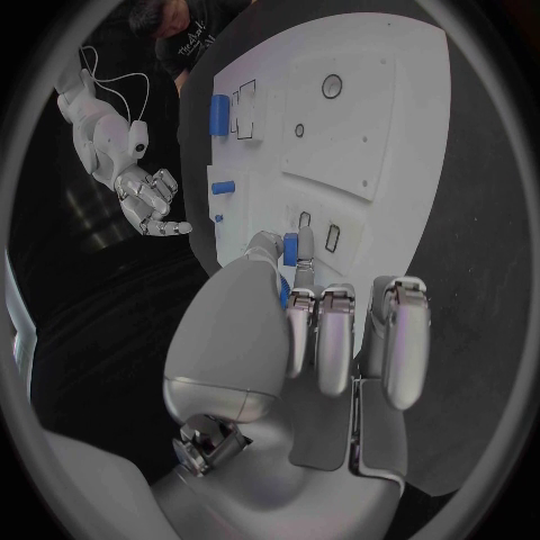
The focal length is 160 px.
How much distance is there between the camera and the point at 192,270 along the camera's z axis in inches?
38.82

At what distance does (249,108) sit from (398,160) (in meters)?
0.187

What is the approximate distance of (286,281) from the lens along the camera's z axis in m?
0.240

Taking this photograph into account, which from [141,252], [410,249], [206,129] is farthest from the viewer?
[141,252]

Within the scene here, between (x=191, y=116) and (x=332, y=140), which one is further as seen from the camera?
(x=191, y=116)

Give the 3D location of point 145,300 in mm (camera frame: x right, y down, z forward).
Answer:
(-784, 143, 749)

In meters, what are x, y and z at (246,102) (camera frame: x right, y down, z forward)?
(-0.035, -0.189, 0.163)

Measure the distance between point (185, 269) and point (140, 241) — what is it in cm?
43.7

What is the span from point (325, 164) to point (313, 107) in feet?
0.173

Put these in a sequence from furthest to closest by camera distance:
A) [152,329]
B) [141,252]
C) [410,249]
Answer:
[141,252], [152,329], [410,249]

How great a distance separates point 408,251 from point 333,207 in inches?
3.23

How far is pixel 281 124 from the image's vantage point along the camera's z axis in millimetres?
160

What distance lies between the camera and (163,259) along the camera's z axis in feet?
3.439

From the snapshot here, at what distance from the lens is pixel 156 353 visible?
55.0 cm

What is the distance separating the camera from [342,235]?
14.7cm

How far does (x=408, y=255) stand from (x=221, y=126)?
30.7 cm

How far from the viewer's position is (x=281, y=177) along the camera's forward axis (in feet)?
0.615

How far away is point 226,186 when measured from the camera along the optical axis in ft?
0.778

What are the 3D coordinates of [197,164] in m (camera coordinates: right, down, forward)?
(-0.215, -0.247, 0.370)

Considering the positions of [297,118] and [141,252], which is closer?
[297,118]

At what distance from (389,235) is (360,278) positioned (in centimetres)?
5.0

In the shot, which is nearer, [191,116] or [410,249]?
[410,249]

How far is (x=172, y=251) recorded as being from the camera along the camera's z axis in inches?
44.11
